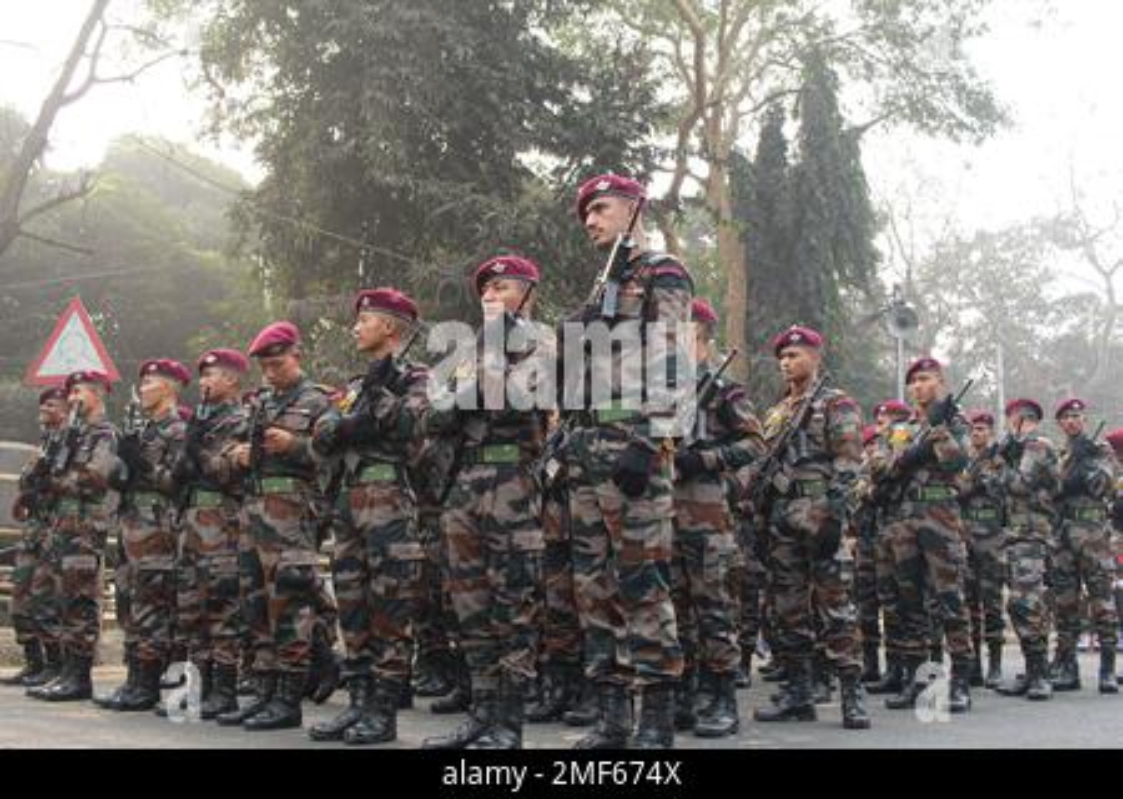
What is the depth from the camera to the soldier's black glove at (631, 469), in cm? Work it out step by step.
Edges: (642, 440), (627, 496)
Real size across the line of sight ≈ 25.7 cm
Size in the image = √((642 − 627)² + (496 − 440)²) = 58 px
Focal length ≈ 1200 px
Depth = focal length × real size ÷ size in the image = 1200 × 25.7 ÷ 58 = 531.7 cm
